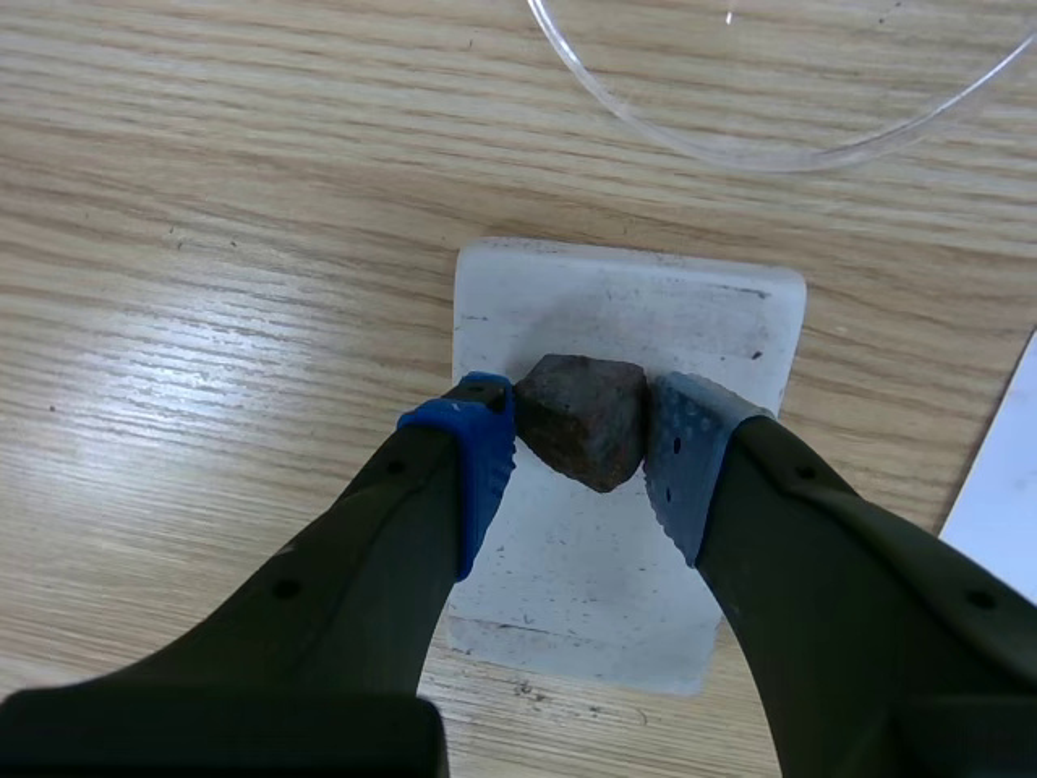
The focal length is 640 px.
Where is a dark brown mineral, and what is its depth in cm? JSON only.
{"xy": [582, 418], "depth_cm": 12.7}
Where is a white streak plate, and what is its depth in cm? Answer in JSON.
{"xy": [616, 341], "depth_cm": 11.7}
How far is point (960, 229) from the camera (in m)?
0.111
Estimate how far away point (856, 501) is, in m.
0.090
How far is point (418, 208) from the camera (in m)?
0.124
